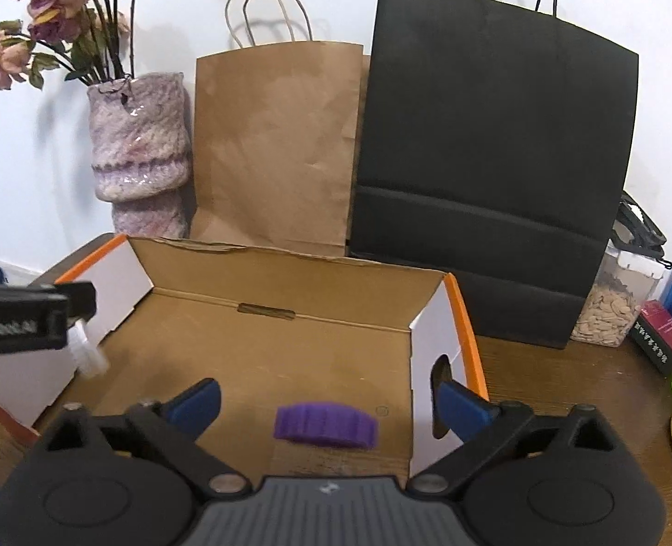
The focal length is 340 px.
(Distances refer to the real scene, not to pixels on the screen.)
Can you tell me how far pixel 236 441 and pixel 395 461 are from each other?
0.107m

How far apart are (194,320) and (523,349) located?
326 mm

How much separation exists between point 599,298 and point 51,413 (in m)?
0.532

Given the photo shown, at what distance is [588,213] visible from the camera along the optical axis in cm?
24.8

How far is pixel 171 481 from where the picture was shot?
0.162 feet

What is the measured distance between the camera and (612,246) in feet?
0.841

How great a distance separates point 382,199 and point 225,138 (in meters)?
0.193

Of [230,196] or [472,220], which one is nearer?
[472,220]

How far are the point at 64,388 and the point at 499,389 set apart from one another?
0.368 metres

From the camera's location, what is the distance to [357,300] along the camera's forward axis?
0.308 meters

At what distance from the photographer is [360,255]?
320 mm

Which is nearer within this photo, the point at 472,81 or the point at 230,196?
the point at 472,81

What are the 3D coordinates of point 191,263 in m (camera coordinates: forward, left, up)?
(0.316, 0.141, 0.011)

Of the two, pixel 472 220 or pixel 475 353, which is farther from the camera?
pixel 472 220

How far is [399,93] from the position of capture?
0.253 meters

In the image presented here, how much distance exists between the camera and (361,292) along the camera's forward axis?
0.992 feet

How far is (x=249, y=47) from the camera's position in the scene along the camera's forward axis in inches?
12.03

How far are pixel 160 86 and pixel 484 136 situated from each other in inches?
13.01

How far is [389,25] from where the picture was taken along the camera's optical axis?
0.229m

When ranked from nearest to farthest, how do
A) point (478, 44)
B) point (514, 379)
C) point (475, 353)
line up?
point (475, 353) → point (478, 44) → point (514, 379)

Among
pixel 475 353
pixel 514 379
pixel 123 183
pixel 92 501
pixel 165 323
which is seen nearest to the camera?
pixel 92 501

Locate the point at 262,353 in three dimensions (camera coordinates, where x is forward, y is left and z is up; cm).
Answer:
(28.0, 6.2, -6.7)

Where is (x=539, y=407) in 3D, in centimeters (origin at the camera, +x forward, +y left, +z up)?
(23.9, -17.4, -11.0)
